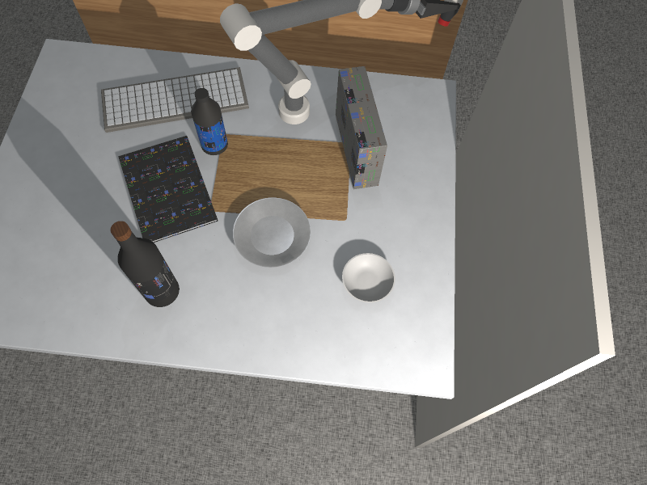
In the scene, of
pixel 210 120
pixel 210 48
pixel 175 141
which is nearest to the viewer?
pixel 210 120

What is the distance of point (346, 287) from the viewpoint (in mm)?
1193

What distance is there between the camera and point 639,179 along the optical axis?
2.44 meters

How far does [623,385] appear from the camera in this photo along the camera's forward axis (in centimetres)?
205.9

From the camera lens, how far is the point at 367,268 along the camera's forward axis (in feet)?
4.06

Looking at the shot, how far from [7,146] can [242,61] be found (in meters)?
0.62

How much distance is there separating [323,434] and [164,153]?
1.15 m

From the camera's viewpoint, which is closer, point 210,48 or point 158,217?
point 158,217

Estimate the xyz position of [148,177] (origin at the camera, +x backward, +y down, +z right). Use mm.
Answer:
(-1316, -154, -414)

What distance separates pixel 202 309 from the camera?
46.95 inches

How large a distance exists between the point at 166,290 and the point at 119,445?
1066 millimetres

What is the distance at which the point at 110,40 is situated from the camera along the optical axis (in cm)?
177.6

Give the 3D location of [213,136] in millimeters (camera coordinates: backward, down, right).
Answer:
(-1287, -246, -255)

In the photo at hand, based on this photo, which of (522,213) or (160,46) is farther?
(160,46)

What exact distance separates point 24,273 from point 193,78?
62.6cm

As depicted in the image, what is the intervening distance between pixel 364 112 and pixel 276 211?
0.979 feet

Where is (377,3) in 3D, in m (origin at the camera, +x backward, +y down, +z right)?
(-1.243, -0.534, 0.120)

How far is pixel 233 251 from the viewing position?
125.1 centimetres

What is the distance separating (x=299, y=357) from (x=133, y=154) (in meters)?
0.64

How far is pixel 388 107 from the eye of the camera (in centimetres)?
143.5

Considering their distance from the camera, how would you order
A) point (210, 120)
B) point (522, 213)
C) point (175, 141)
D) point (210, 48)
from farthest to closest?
point (210, 48), point (175, 141), point (210, 120), point (522, 213)

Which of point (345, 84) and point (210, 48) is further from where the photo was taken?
point (210, 48)

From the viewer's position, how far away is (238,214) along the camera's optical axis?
1291mm
